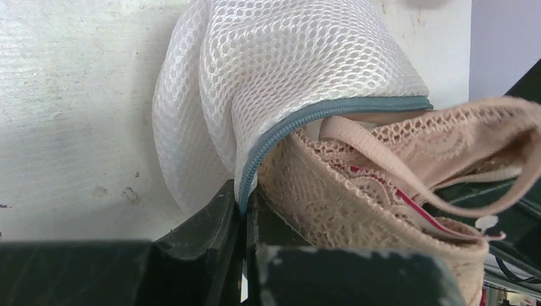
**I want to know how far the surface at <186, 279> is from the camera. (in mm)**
45 mm.

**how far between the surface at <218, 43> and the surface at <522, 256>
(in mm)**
172 mm.

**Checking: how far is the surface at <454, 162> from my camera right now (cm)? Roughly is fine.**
12 cm.

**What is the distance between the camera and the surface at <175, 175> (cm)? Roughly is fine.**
16 cm.

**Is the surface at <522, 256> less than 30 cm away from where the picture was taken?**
Yes.

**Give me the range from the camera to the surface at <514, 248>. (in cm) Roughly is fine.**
15 cm.

